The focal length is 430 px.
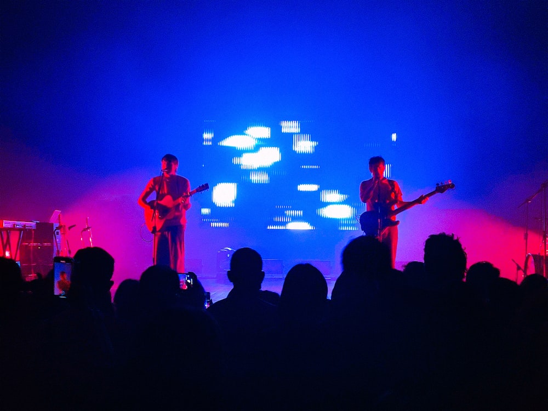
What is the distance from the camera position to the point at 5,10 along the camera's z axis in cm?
785

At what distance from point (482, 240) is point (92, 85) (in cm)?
911

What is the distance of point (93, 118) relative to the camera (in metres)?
9.80

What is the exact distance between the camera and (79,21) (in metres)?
8.19

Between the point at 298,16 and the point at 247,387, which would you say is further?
the point at 298,16

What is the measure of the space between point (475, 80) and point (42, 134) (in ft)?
31.4

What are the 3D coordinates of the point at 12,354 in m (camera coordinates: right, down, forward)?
(-1.03, 0.59, 1.72)

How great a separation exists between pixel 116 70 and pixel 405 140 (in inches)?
257

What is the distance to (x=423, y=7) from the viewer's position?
8109 mm

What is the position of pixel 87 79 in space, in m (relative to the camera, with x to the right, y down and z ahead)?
(-3.90, -2.64, 9.12)

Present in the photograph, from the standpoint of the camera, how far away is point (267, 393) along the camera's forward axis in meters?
1.71

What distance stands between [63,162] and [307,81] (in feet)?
19.6

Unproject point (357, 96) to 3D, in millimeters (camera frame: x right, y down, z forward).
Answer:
(1885, -2470, 9875)

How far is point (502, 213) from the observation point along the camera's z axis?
9.80m

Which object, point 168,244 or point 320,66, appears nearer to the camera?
point 168,244

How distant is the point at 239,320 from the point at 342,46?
783 centimetres

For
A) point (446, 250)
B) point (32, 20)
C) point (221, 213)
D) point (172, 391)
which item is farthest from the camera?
point (221, 213)

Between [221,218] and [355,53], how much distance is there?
4.61 m

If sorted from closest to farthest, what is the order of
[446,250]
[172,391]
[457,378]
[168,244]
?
1. [172,391]
2. [457,378]
3. [446,250]
4. [168,244]

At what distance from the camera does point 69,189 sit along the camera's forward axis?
10.4m

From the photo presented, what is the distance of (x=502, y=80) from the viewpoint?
925cm

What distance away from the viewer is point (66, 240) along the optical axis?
934cm

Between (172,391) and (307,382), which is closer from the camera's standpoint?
(172,391)
